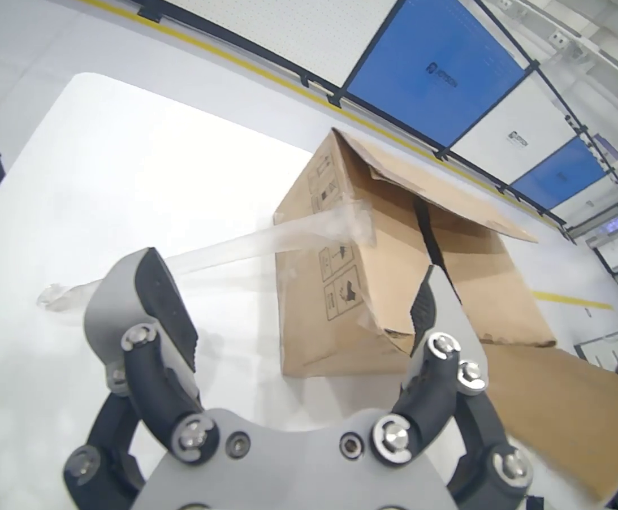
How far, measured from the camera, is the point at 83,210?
0.273 metres

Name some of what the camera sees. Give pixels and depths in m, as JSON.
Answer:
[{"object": "cardboard box", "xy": [323, 307], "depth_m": 0.252}]

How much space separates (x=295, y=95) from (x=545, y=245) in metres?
3.508

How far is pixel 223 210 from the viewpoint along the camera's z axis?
1.214 feet

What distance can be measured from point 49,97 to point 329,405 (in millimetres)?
1518

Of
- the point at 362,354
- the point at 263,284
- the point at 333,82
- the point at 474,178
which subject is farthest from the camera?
the point at 474,178

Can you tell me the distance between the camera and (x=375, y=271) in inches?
8.72

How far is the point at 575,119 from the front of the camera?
8.858 feet

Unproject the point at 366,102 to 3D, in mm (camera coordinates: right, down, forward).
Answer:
(515, -1366, 2421)

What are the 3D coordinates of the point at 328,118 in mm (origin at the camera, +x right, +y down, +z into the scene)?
(157, -1082, 2136)

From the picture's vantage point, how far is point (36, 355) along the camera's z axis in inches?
7.76

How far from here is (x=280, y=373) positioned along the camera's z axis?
29.8 centimetres

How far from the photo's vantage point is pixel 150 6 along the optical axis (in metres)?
1.630

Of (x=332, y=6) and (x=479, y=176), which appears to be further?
(x=479, y=176)

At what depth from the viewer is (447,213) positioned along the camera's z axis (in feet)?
1.351

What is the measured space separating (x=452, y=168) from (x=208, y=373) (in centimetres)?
332.3

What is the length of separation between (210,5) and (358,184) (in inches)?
88.00
